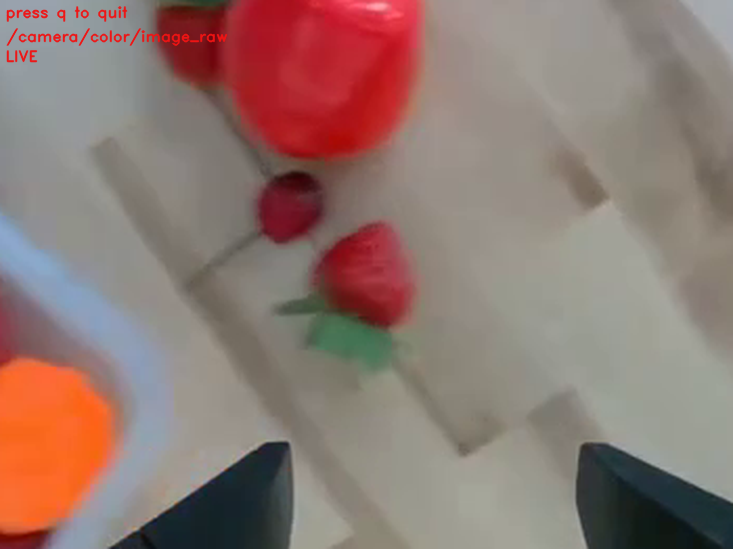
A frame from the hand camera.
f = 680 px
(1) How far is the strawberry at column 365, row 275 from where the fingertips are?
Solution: 9.9 centimeters
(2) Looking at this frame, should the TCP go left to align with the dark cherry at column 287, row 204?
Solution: Yes
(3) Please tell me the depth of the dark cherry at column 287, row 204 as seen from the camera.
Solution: 20.6 centimeters
